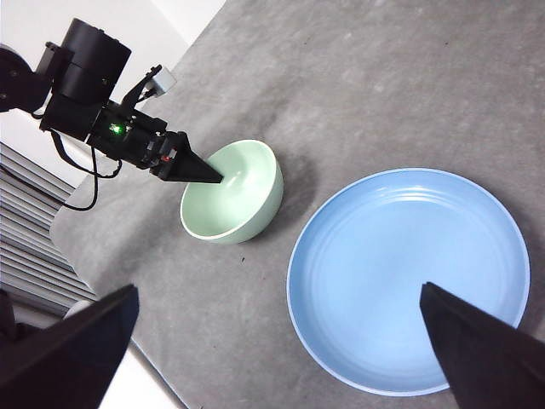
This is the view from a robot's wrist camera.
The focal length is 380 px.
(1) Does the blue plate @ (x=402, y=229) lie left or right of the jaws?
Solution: right
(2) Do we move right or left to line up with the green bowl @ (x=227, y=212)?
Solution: left
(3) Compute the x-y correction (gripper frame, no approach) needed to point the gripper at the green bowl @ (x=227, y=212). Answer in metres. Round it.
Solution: left 0.07 meters / down 0.12 meters
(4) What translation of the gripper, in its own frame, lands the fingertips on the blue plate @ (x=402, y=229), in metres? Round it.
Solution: right 0.11 meters / down 0.08 meters / forward 0.22 meters
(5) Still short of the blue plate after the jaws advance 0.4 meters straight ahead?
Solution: no
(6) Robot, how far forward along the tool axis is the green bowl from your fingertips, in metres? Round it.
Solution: approximately 0.36 meters
